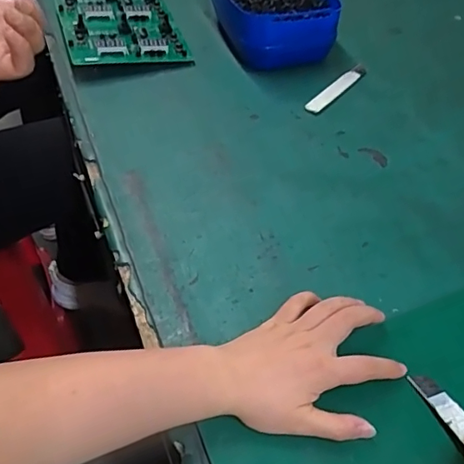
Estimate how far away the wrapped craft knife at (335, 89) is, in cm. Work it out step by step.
Edge pixels: (308, 112), (362, 67)
Actual size across the line of sight ≈ 9.7 cm
Apparent size = √((362 - 308)² + (112 - 67)²) = 70 px
Focal length ≈ 520 px
Depth = focal length × actual size / apparent size = 520 × 9.7 / 70 = 72.1 cm
